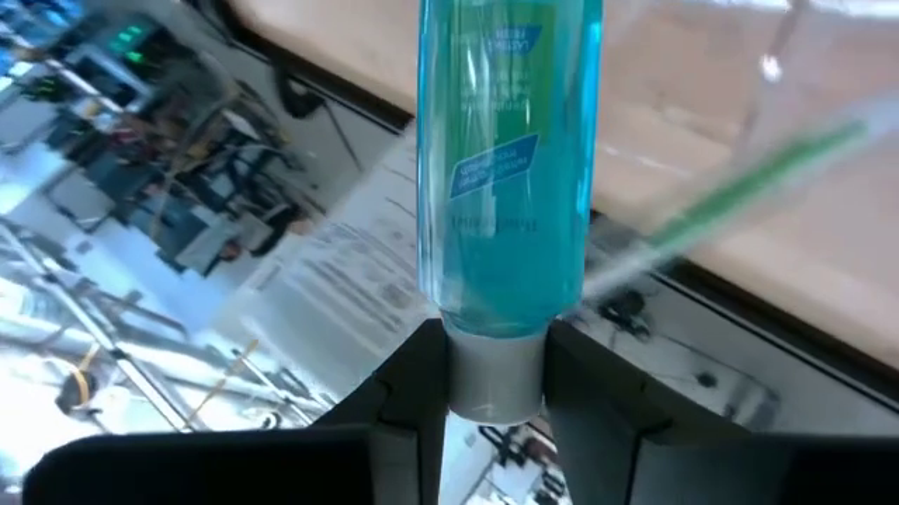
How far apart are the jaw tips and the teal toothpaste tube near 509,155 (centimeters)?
4.5 cm

